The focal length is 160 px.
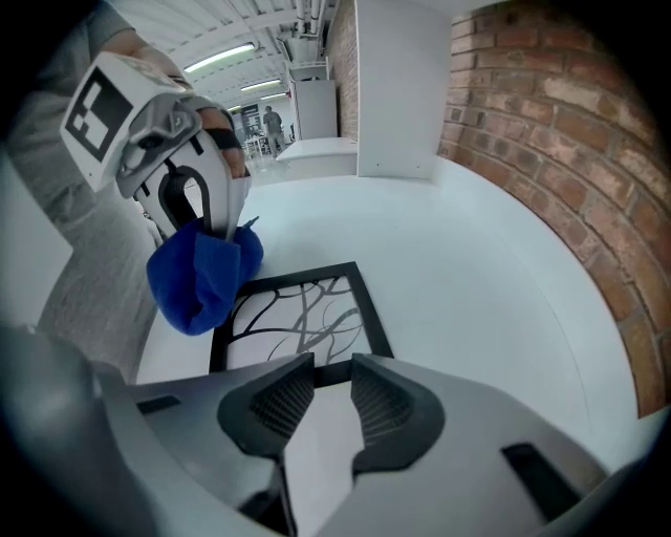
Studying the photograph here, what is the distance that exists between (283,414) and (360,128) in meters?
0.497

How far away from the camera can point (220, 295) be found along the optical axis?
9.9cm

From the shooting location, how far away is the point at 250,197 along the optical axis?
0.333m

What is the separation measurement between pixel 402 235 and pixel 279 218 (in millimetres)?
202

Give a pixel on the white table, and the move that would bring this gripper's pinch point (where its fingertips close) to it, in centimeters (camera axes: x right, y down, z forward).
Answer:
[473,262], offset (19.8, -6.9, 7.3)

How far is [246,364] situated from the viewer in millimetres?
111

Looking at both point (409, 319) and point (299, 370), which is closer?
point (299, 370)

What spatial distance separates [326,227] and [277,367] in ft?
0.652

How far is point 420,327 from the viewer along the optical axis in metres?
0.131

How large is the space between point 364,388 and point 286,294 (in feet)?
0.359

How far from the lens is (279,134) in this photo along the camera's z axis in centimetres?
261.1

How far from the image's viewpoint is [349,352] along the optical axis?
11.7 cm

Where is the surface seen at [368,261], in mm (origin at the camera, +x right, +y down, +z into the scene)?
(38, -15, 184)

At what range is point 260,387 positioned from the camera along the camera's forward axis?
51 millimetres

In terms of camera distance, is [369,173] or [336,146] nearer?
[369,173]

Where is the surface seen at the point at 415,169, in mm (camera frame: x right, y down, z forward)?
(234, -308, 386)

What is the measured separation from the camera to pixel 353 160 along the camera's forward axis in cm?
82.5

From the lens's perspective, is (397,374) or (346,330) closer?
(397,374)
